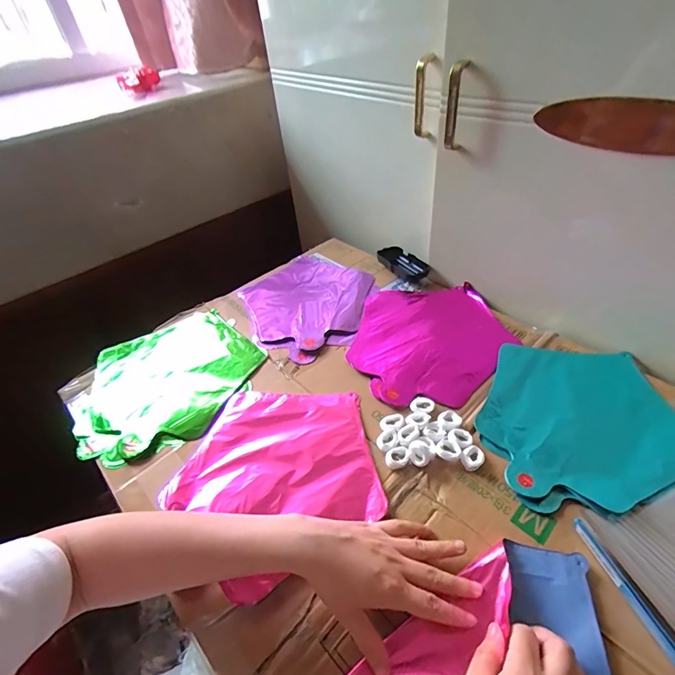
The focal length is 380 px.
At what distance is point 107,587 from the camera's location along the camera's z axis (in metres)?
0.31

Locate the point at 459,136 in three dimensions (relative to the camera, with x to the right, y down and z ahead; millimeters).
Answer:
(169, -276, 528)

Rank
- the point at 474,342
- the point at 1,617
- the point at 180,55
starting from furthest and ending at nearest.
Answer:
1. the point at 180,55
2. the point at 474,342
3. the point at 1,617

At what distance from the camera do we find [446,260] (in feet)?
2.22

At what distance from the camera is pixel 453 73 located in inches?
18.92

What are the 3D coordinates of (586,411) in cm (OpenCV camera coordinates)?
(30.3, 9.0, 46.6)

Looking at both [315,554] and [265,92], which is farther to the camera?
[265,92]

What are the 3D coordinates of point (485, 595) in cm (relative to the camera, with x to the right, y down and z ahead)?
(12.8, 22.3, 33.3)

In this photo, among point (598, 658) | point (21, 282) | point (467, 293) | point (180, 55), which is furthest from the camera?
point (180, 55)

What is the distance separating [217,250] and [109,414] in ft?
2.20

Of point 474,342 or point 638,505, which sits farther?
point 474,342

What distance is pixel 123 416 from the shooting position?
539 millimetres

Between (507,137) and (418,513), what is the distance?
0.48m

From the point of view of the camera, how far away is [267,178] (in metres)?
1.06

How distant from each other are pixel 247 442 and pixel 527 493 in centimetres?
31.6

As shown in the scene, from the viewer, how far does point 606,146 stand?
1.392ft

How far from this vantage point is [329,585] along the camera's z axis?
12.23 inches

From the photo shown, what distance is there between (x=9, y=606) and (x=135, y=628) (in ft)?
2.35

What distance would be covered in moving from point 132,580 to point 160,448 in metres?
0.19

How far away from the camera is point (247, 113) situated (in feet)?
3.07

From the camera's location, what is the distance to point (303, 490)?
0.42 m

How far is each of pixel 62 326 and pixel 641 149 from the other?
125.9cm

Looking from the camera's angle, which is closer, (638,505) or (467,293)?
(638,505)
